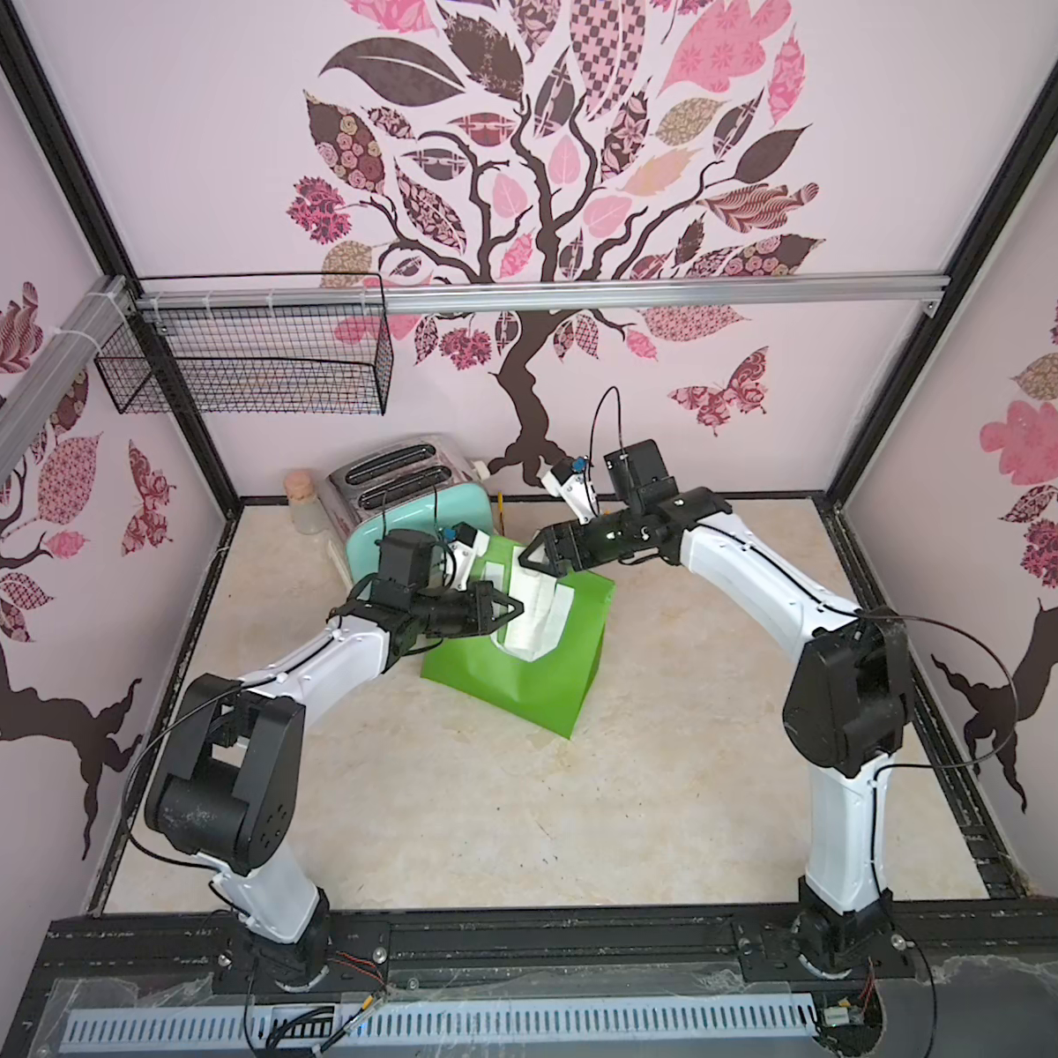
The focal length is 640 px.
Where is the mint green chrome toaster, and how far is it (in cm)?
(427, 482), 100.4 cm
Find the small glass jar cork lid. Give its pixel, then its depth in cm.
(302, 485), 110.5 cm
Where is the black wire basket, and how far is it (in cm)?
(156, 361), 97.8 cm
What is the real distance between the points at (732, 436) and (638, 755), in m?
0.623
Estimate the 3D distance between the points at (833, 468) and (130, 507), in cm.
124.3
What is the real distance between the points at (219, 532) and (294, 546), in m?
0.193
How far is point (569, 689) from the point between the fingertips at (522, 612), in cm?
12.2
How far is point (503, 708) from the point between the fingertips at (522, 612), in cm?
14.2
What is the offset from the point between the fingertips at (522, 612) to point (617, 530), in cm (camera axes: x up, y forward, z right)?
10.9, -9.0, 11.5
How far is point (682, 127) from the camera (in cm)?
79.7
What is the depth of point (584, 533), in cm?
80.9
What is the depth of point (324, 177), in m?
0.832
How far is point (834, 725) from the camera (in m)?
0.529
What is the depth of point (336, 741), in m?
0.927
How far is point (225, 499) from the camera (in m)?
1.220
